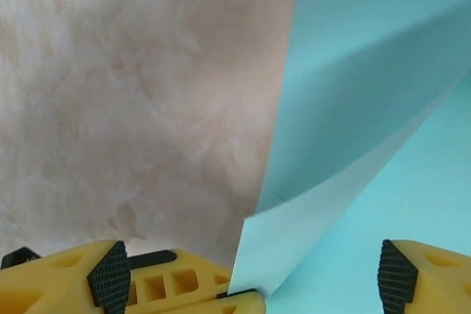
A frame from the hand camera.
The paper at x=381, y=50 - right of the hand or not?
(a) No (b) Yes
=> (b) Yes
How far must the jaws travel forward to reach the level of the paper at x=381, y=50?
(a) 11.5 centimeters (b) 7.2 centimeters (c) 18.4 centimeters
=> (b) 7.2 centimeters
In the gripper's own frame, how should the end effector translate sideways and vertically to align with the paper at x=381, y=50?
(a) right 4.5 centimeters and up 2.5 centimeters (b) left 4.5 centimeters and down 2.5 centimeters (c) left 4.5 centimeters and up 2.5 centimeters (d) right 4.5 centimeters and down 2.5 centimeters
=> (a) right 4.5 centimeters and up 2.5 centimeters
